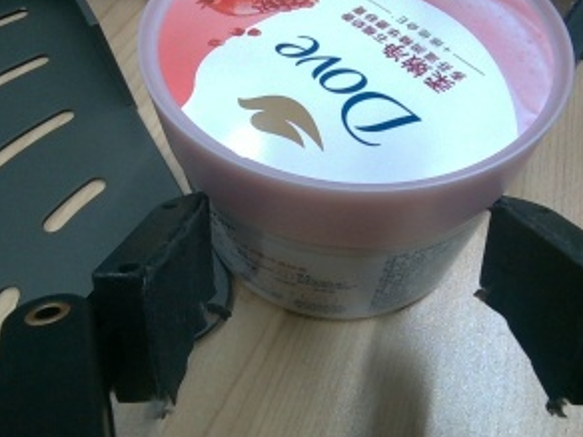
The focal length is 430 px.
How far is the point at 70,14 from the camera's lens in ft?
0.694

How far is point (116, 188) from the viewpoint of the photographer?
0.157 metres

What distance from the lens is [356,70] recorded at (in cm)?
7.9

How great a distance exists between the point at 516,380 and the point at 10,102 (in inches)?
8.35

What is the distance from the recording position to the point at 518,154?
0.070m

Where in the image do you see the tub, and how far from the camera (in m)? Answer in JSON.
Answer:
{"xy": [356, 80], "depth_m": 0.078}

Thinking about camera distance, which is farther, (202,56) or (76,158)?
(76,158)

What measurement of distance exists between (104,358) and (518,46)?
89 mm

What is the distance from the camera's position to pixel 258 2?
3.47 inches

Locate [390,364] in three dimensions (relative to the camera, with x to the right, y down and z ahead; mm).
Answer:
(29, 42, 125)

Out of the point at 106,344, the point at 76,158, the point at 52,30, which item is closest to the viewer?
the point at 106,344

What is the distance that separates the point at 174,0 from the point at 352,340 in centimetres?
10.0

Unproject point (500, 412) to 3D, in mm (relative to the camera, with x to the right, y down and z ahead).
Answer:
(58, 53, 118)

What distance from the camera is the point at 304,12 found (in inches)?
3.41

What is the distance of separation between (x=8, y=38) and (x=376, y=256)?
0.211 metres

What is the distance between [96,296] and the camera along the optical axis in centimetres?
6.7

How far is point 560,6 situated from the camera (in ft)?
0.684

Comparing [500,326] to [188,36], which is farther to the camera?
[500,326]
